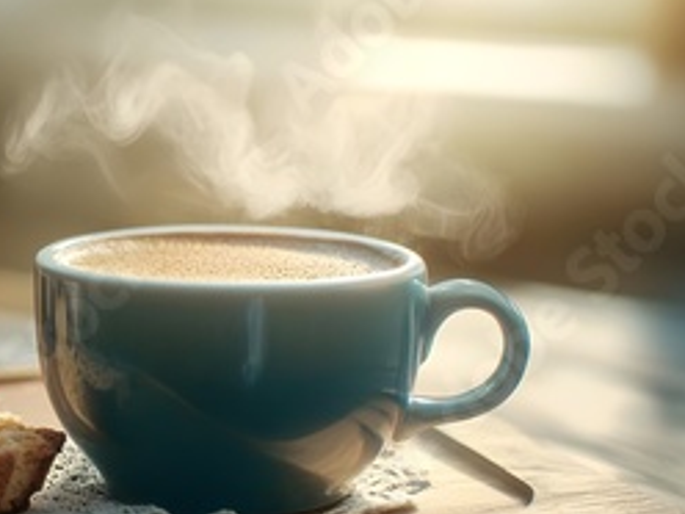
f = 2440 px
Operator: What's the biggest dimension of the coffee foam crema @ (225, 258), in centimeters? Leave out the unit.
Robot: 8.7
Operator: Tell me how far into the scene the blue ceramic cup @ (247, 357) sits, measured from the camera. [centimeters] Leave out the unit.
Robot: 58.2
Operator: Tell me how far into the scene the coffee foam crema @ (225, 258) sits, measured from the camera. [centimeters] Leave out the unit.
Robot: 63.7
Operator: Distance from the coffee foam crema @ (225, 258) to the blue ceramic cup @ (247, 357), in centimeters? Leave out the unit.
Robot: 6.1
